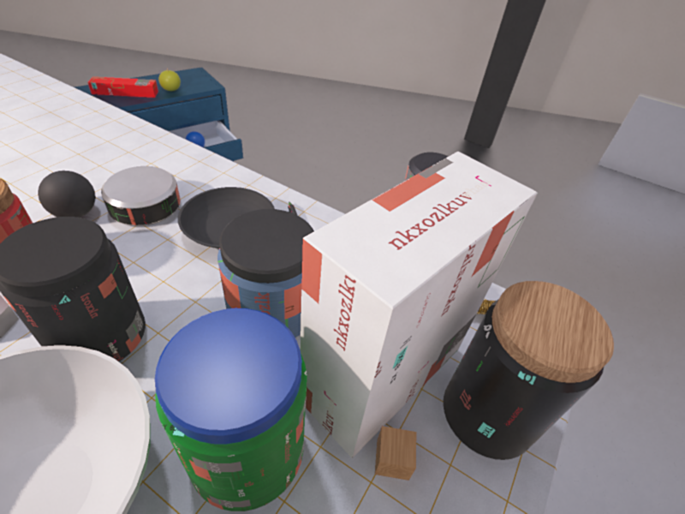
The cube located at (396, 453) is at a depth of 311 mm.
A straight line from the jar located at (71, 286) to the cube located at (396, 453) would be 265 mm long.
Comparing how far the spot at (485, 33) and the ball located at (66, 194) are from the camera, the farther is the spot at (485, 33).
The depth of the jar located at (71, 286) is 297 mm.
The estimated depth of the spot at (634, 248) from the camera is 1796 mm.
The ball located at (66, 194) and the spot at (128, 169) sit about 81 mm from each other.
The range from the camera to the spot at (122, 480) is 294 mm.
